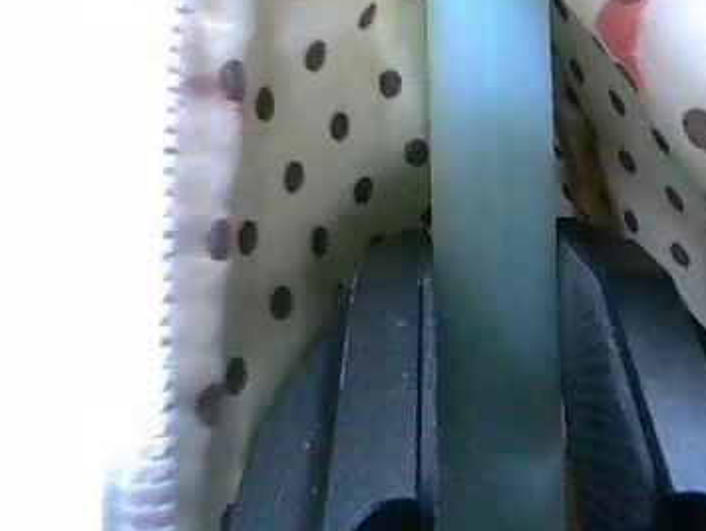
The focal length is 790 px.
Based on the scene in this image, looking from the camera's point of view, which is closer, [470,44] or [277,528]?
[277,528]

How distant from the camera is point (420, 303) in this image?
0.07 m

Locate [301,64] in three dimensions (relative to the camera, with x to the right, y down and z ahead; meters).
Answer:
(-0.005, -0.021, 0.083)

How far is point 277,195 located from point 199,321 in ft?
0.06

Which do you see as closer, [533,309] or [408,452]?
[408,452]

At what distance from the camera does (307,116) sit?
86 millimetres

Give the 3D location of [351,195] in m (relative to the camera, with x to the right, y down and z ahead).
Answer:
(0.000, -0.009, 0.097)

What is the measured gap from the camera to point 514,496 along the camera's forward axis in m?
0.09

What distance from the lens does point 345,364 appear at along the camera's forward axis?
68 mm

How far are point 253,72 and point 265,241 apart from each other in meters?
0.02

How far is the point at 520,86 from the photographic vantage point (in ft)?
0.28

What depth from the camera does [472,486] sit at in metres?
0.09

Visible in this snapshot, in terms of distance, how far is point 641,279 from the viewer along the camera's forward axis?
7.4 centimetres

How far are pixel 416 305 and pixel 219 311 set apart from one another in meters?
0.02

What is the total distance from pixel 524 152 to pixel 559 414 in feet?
0.10

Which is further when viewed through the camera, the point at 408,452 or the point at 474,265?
the point at 474,265

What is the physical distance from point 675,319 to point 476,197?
2.7 centimetres

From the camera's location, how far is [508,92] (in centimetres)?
8.5

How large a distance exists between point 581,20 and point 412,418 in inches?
1.86

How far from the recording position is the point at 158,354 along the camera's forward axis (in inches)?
2.72

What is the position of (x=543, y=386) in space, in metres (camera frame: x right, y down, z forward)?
(0.021, 0.014, 0.088)
